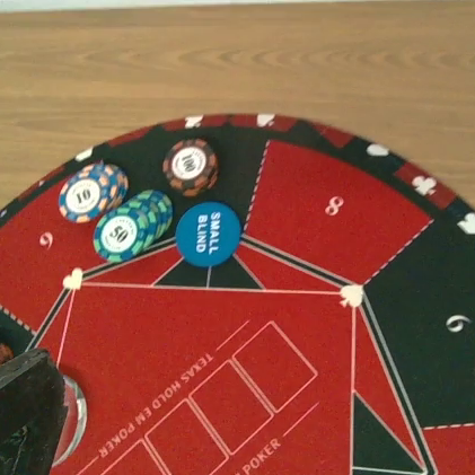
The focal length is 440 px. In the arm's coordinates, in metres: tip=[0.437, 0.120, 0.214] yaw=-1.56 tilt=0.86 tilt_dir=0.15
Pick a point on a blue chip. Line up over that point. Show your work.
Blue chip: pixel (210, 228)
Spot straight below the gripper: (320, 387)
Offset right in the picture ≈ -0.074 m
Offset up in the picture ≈ 0.109 m
Picture right, in the arm's axes = (cos(yaw), sin(yaw)) = (cos(-1.56), sin(-1.56)) = (0.011, -1.000)
Picture up, in the arm's axes = (-sin(yaw), cos(yaw)) = (1.000, 0.011)
Move = offset right * picture right + offset up * picture up = -0.074 * (0.011, -1.000) + 0.109 * (1.000, 0.011) = (0.108, 0.075) m
New position = tip + move = (0.437, 0.120) + (0.108, 0.075) = (0.545, 0.195) m
Length of the move = sqrt(0.108^2 + 0.075^2) = 0.131 m
Already lined up (within 0.02 m)? 0.131 >= 0.02, so no
